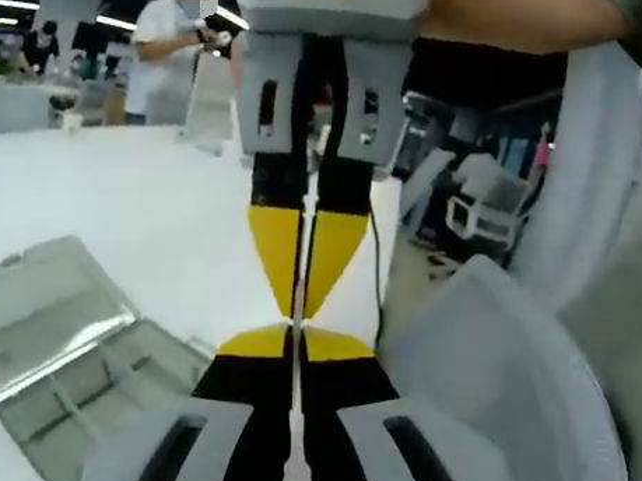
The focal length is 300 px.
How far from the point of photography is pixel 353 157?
0.12m

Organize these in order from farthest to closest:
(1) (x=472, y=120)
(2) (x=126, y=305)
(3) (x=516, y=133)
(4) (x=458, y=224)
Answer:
(1) (x=472, y=120)
(3) (x=516, y=133)
(4) (x=458, y=224)
(2) (x=126, y=305)

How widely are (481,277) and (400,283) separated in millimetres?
1894

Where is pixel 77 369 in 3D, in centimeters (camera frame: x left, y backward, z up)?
(17.1, -14.7, -10.4)

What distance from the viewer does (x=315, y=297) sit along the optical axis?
0.395ft

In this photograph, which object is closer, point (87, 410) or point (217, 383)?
point (217, 383)

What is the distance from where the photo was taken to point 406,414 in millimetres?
59

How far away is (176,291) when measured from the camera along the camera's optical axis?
1.067 feet

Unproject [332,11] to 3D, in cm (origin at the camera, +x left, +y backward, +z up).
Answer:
(-0.7, -9.1, 8.8)

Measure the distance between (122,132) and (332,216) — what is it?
121.8 cm

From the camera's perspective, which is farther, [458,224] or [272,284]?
[458,224]

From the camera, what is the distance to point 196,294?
33.6 cm

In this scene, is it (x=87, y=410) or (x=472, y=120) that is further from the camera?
(x=472, y=120)

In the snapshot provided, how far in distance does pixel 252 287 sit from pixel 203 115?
3.142 feet

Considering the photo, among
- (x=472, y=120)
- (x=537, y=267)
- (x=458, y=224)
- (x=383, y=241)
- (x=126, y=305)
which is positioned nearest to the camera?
(x=126, y=305)

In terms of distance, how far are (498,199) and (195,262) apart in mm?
2478

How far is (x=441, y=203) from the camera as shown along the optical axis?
9.147 ft

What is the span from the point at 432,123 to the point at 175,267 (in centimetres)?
484.2

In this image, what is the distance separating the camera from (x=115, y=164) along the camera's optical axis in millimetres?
618

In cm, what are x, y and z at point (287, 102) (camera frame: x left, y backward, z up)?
(1.3, -11.5, 5.8)

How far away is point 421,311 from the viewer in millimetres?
333

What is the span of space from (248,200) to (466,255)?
94.24 inches

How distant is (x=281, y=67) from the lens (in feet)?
0.37
